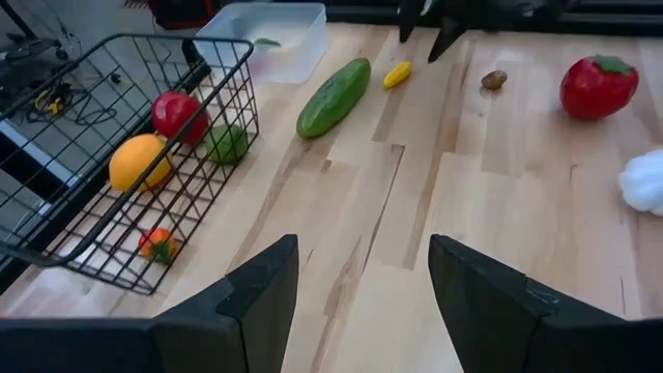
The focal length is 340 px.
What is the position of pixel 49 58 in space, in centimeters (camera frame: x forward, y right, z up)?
(266.7, -229.0, 105.3)

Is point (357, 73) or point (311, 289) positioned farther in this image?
point (357, 73)

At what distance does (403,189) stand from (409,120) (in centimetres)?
11.2

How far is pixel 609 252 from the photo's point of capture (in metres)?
0.30

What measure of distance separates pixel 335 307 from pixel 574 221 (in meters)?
0.24

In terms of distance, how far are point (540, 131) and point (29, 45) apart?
365.5 cm

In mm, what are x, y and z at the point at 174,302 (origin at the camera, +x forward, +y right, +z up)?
(325, -156, -110)

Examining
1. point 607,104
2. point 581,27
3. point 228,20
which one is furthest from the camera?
point 228,20

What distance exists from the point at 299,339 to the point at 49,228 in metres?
0.33

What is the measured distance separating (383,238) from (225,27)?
1.566ft

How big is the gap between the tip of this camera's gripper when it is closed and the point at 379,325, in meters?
0.20

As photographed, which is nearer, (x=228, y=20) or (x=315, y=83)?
(x=315, y=83)

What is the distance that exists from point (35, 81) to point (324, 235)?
3281mm

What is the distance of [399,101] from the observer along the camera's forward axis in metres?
0.46

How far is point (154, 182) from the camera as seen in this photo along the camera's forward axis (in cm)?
40.8

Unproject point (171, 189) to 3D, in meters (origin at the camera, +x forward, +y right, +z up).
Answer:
(0.417, -0.203, 0.001)

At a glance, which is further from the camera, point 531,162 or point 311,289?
point 531,162

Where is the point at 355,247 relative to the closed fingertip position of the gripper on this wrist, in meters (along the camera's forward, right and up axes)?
(0.225, 0.011, -0.038)

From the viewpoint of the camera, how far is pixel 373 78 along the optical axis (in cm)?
50.0

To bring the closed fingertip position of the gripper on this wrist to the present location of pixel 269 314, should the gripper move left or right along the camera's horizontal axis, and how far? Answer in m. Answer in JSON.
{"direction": "left", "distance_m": 0.025}

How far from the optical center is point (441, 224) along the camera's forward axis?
0.34 metres

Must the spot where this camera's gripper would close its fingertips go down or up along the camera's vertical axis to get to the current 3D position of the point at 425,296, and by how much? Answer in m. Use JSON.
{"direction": "down", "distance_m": 0.075}

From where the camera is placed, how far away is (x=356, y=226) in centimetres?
34.9

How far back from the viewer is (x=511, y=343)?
0.07 metres

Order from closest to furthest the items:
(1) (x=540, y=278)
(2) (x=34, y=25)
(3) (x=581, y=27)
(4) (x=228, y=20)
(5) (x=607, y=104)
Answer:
(1) (x=540, y=278)
(5) (x=607, y=104)
(3) (x=581, y=27)
(4) (x=228, y=20)
(2) (x=34, y=25)

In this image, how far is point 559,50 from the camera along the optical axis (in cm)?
48.2

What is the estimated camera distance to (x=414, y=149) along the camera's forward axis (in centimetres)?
40.2
